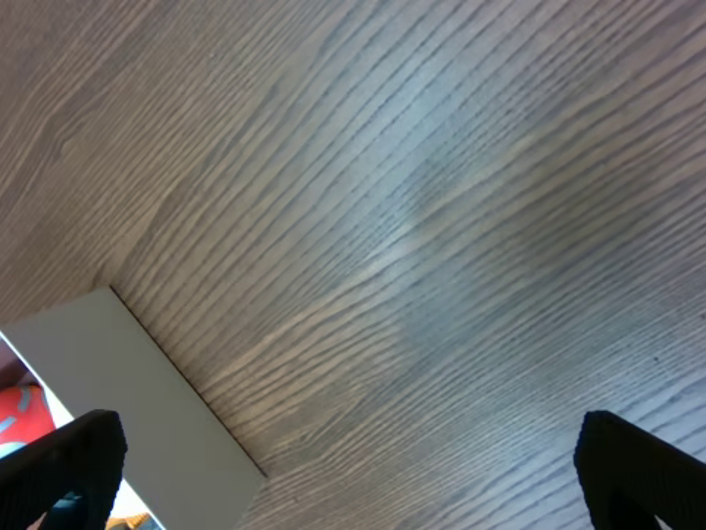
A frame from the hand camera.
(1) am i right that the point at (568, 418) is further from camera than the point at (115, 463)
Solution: yes
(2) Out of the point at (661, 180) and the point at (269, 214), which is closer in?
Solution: the point at (661, 180)
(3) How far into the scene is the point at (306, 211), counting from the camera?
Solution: 30.5 cm
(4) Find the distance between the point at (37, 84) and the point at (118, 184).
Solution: 9.3 cm
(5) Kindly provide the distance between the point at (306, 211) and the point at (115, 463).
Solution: 22.5 cm
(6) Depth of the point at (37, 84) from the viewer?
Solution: 33.3 cm
